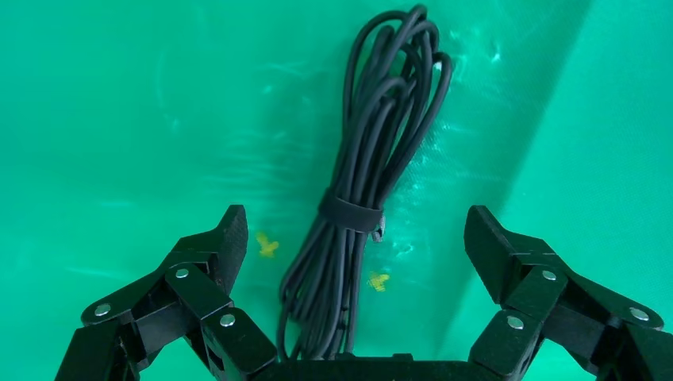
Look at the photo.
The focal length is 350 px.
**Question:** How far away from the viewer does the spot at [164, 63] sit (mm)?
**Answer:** 163 mm

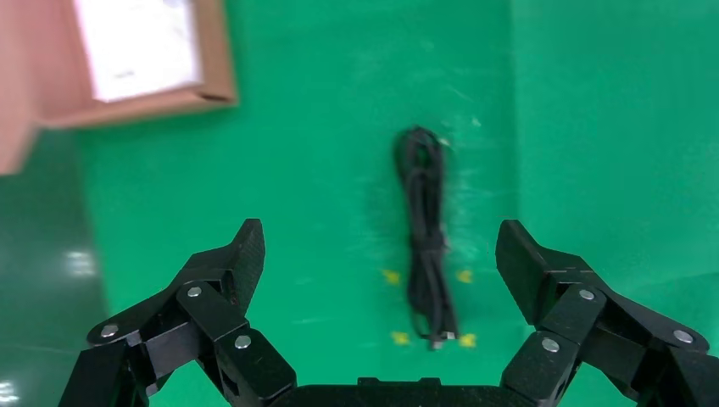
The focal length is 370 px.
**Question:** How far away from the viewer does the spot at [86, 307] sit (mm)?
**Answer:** 407 mm

